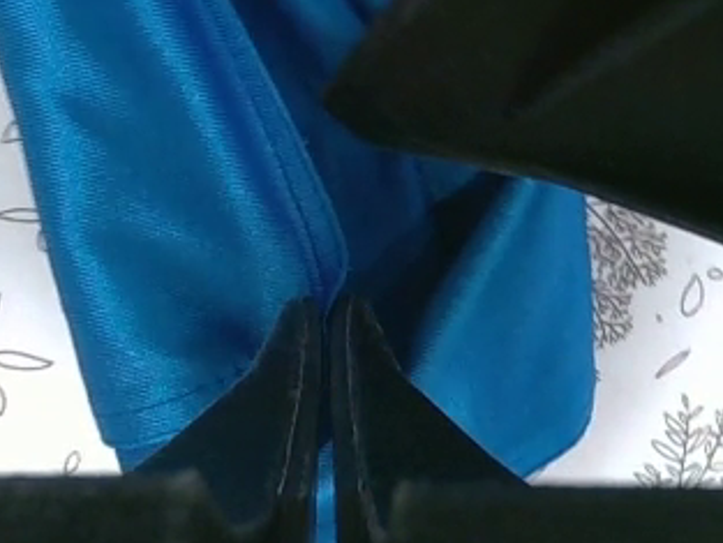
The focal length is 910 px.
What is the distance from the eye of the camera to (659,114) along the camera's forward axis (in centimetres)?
11.0

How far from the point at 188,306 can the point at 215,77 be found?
0.04 m

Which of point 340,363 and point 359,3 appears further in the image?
point 359,3

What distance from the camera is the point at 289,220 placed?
0.478ft

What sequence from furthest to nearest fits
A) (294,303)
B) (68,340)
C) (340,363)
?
(68,340) > (294,303) > (340,363)

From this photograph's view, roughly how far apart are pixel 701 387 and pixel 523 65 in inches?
4.20

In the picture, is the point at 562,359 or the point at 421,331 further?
the point at 562,359

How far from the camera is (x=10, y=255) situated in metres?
0.16

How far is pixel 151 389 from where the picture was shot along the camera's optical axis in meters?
0.15

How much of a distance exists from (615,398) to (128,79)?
118mm

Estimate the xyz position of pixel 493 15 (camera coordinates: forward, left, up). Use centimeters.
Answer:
(11.2, -1.6, 3.2)

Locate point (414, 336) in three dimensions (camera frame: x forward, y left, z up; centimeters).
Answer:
(15.4, -0.9, -1.1)

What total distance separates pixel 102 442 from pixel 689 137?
0.12m

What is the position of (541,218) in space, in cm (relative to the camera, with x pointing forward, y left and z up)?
(16.0, -3.2, 0.9)

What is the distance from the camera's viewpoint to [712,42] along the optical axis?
0.320 ft

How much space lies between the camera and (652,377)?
193mm

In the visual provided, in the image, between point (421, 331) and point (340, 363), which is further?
point (421, 331)

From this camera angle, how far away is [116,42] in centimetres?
13.7

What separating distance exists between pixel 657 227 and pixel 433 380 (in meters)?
0.06

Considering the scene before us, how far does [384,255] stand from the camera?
0.16 meters

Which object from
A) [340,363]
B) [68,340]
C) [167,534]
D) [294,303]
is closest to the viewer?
[167,534]

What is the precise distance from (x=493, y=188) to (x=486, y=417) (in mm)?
42

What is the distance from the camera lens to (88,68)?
13.9 centimetres
